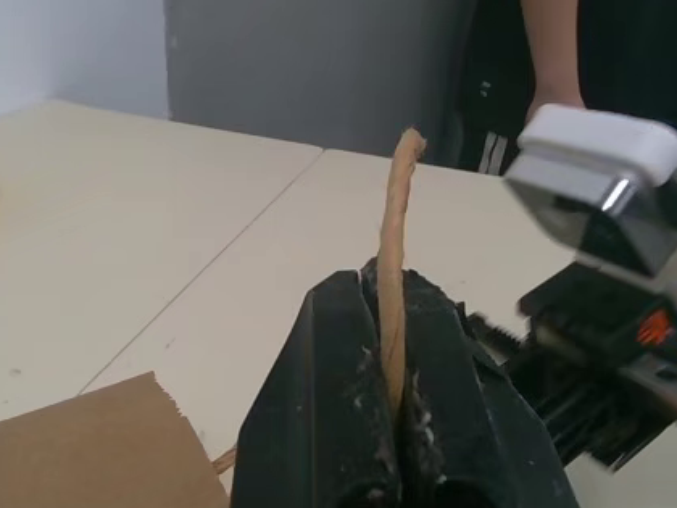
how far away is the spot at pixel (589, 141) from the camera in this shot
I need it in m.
0.16 m.

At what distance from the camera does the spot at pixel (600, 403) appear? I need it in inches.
8 in.

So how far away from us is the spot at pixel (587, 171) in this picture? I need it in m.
0.16 m.

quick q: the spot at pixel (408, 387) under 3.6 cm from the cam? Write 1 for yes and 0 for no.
0

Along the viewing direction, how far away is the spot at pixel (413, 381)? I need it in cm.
7 cm.

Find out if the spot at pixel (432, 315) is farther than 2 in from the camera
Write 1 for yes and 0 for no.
1

